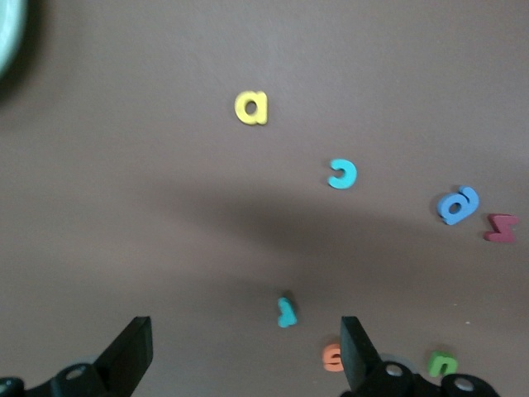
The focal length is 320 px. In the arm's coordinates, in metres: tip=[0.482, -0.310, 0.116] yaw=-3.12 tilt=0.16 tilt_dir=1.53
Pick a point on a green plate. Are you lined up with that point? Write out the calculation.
Green plate: at (17, 24)
Where the gripper would land: (256, 237)
Offset right in the picture ≈ -0.163 m
Offset up in the picture ≈ 0.171 m
Picture right, in the arm's axes = (cos(yaw), sin(yaw)) = (cos(-3.12), sin(-3.12)) = (-1.000, -0.022)
Picture up, in the arm's axes = (-sin(yaw), cos(yaw)) = (0.022, -1.000)
Move = offset right · picture right + offset up · picture up = -0.163 · (-1.000, -0.022) + 0.171 · (0.022, -1.000) = (0.167, -0.167) m
Target = tip + move = (0.482, -0.310) + (0.167, -0.167) = (0.649, -0.477) m
Length of the move = √(0.167² + (-0.167)²) = 0.236 m
Lined up (within 0.02 m)? 0.236 ≥ 0.02, so no
